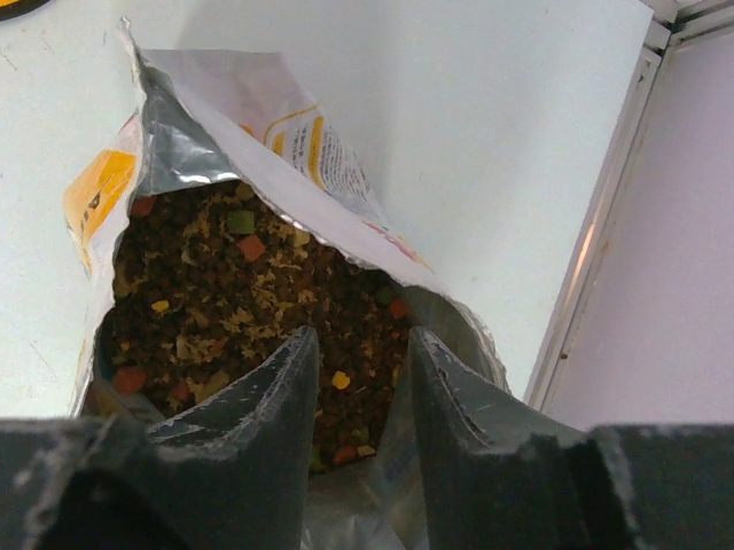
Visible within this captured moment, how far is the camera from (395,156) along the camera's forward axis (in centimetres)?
45.5

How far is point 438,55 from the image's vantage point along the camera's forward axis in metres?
0.45

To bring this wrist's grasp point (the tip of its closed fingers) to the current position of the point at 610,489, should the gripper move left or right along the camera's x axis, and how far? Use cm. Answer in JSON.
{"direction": "right", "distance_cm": 2.0}

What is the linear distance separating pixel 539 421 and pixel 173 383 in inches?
9.58

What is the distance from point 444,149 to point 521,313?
0.19m

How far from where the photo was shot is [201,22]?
388mm

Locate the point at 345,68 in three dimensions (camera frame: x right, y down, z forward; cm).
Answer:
(-1.8, -18.0, 42.9)

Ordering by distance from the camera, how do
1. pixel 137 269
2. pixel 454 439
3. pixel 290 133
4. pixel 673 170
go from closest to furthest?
pixel 454 439
pixel 290 133
pixel 137 269
pixel 673 170

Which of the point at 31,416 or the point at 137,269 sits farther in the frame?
the point at 31,416

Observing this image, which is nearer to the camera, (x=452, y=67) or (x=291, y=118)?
(x=291, y=118)

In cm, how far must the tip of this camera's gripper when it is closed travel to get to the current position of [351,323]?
16.4

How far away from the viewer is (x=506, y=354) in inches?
20.76

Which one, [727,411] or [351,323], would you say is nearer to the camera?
[351,323]

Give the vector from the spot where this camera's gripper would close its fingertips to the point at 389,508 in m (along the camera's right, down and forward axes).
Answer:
(0.013, 0.093, 0.084)

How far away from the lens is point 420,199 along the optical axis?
0.47 m

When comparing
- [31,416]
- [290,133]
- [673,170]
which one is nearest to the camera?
[290,133]

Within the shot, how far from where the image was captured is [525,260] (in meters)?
0.52

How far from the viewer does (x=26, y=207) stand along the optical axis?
0.37m

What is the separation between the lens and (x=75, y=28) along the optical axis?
14.26 inches

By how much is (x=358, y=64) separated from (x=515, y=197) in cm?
20.3

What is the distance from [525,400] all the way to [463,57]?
370 millimetres

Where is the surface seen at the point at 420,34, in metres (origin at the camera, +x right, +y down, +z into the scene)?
(0.048, -0.217, 0.445)

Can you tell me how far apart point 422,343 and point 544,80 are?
45.4cm

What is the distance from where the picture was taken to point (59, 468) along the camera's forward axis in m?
0.03

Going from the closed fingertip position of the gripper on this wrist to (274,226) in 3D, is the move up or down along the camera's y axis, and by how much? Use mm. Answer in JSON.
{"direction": "up", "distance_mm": 46}

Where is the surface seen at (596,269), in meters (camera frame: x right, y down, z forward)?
(0.266, -0.006, 0.571)

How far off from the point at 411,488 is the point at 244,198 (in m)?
0.17
